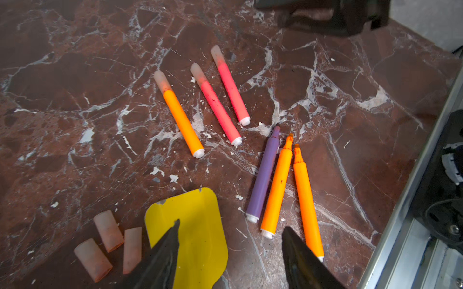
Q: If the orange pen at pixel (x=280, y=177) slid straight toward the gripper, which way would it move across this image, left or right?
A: left
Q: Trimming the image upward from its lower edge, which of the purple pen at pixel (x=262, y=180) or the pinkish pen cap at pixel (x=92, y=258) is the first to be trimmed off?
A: the pinkish pen cap
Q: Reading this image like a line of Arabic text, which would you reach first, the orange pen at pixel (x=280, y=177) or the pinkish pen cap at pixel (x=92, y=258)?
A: the orange pen
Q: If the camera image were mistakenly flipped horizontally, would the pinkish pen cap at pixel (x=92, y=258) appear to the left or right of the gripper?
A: right
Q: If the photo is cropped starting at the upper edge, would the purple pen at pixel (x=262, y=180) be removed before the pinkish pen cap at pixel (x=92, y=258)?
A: yes
